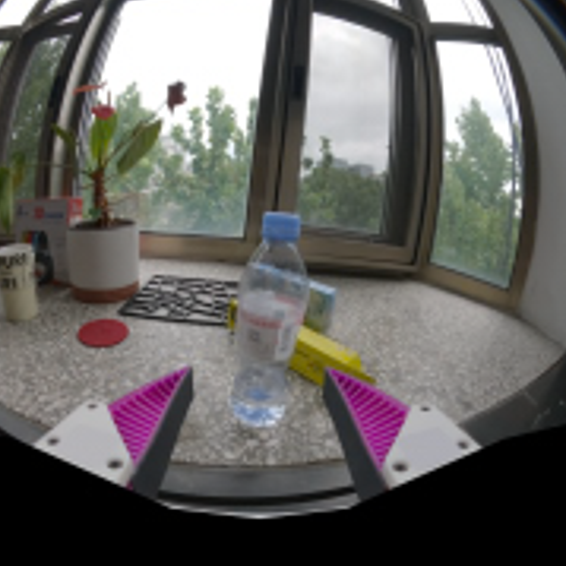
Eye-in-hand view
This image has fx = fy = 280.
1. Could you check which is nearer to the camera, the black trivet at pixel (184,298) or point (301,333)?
point (301,333)
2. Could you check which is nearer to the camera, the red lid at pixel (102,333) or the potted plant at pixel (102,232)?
the red lid
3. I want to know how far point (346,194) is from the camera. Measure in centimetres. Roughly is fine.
90 centimetres
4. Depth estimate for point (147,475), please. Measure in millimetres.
69 millimetres
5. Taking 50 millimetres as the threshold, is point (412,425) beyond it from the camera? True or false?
true
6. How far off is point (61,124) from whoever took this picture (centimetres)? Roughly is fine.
57 centimetres
